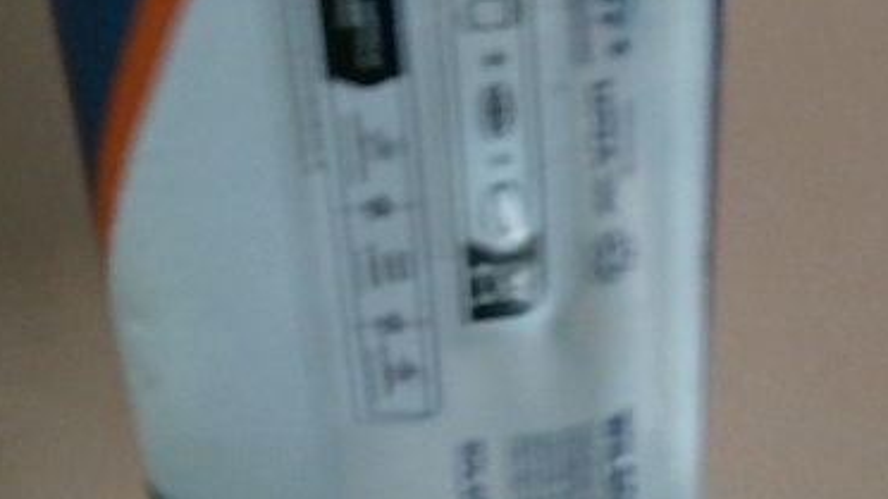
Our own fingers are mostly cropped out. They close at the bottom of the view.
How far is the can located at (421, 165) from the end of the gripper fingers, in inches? 4.1 in
